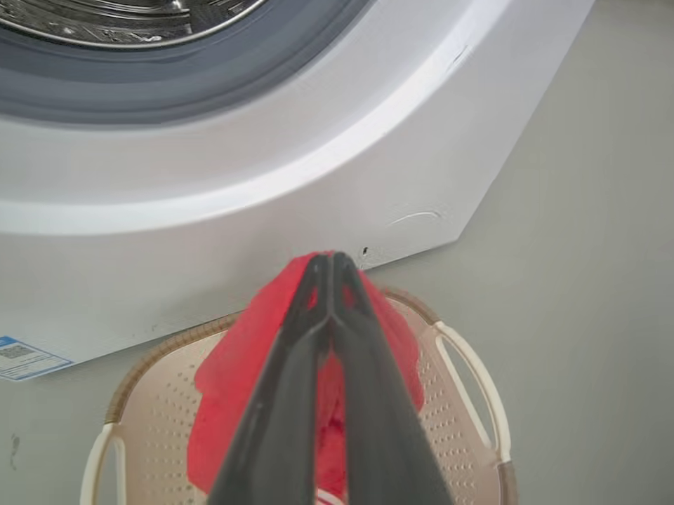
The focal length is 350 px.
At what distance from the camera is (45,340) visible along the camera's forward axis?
1.216 feet

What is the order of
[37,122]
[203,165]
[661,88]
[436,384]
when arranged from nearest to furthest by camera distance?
1. [37,122]
2. [203,165]
3. [436,384]
4. [661,88]

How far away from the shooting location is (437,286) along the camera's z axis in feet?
1.633

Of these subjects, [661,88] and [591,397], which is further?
[661,88]

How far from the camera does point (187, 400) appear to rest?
343 millimetres

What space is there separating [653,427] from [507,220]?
321 mm

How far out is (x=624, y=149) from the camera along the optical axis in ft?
2.064

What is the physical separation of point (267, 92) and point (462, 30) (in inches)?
5.65

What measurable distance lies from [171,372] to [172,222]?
0.145 metres

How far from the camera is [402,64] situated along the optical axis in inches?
10.04

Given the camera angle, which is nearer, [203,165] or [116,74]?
[116,74]

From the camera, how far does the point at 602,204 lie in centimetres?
56.7

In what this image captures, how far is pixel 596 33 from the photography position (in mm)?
838

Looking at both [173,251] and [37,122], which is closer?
[37,122]

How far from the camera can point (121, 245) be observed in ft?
0.941

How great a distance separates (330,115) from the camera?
10.75 inches

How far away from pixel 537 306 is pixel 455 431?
0.775 feet

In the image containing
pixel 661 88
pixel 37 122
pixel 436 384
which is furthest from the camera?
pixel 661 88

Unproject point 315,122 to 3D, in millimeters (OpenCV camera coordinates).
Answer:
(-17, -104, 274)

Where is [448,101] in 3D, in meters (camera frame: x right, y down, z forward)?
(0.089, -0.121, 0.274)

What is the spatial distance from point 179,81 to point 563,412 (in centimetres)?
51.7

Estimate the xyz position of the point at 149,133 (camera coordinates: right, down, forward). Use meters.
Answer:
(-0.129, -0.082, 0.235)

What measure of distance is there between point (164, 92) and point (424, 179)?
0.246 metres
